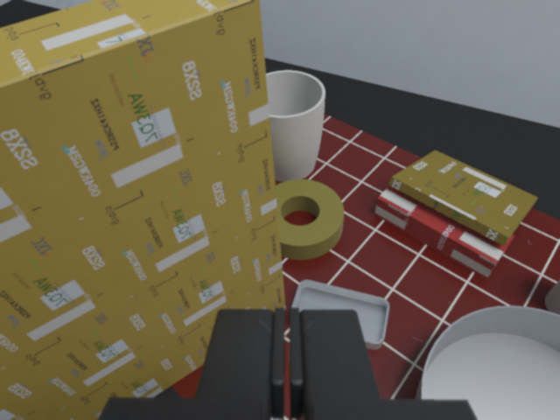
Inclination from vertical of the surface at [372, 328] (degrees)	90
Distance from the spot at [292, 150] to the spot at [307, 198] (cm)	4.2
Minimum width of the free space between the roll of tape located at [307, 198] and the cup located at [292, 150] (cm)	1.3
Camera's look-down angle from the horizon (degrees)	49
